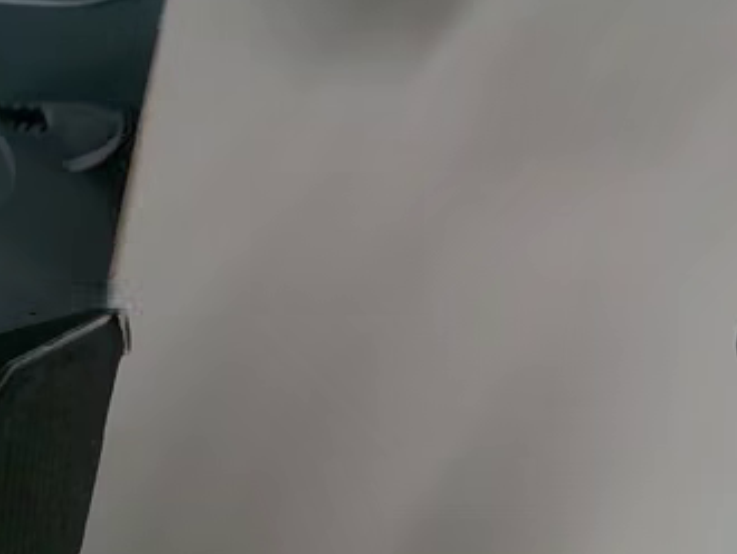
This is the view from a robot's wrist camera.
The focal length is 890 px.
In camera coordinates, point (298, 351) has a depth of twenty-one centimetres.
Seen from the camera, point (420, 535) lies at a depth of nineteen centimetres.
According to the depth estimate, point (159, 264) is twenty-two centimetres from the camera.
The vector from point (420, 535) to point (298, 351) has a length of five centimetres.
